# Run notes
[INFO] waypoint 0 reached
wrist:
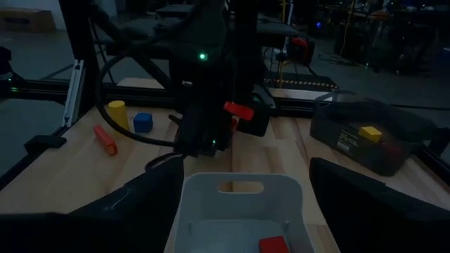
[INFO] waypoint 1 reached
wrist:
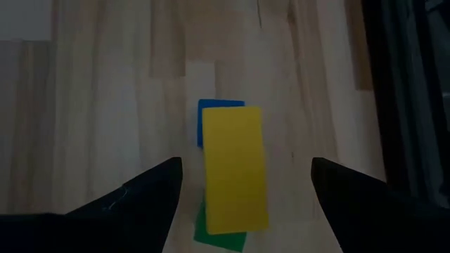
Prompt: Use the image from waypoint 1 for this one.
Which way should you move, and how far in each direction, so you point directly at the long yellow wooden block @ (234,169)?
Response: 0.7 cm left and 0.3 cm down

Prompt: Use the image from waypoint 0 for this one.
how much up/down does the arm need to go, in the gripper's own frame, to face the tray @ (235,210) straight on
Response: 15.2 cm down

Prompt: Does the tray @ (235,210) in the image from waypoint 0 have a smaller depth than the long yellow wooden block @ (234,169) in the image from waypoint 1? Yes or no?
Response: no

